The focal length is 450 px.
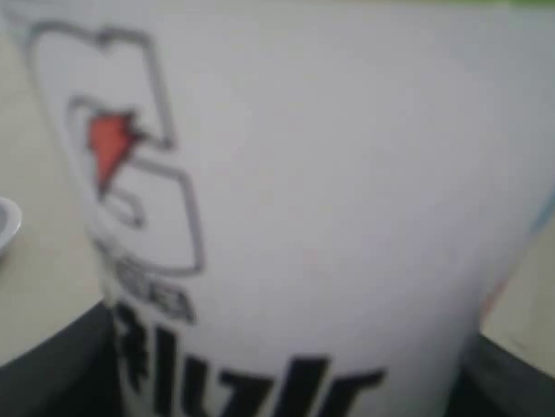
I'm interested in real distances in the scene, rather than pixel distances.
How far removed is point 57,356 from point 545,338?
17.2cm

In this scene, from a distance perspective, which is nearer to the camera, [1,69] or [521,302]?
[521,302]

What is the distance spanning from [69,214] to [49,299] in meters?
0.060

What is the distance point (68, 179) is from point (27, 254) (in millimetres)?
65

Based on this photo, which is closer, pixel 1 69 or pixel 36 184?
pixel 36 184

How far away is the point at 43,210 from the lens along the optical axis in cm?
24.6

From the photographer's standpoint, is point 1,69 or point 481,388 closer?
point 481,388

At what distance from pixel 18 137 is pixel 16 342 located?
0.601 ft

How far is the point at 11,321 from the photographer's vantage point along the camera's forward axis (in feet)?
0.621

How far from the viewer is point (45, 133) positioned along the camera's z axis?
32.0 centimetres

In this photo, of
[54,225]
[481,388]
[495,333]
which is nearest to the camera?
[481,388]

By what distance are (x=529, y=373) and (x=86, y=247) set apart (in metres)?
0.201

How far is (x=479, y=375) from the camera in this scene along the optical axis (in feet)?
0.224

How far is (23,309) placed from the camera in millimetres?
194

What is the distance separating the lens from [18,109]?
0.352m

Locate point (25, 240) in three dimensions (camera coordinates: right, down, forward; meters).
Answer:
(-0.126, 0.016, 0.227)

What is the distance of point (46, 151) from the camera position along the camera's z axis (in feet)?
0.977

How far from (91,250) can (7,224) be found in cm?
4.4

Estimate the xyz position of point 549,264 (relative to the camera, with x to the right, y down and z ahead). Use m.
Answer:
(0.119, 0.024, 0.203)

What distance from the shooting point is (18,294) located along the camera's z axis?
0.200 metres

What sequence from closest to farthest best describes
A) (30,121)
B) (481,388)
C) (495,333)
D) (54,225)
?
(481,388), (495,333), (54,225), (30,121)

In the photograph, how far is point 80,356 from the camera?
6.8 centimetres

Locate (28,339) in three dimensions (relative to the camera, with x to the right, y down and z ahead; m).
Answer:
(-0.099, 0.052, 0.182)
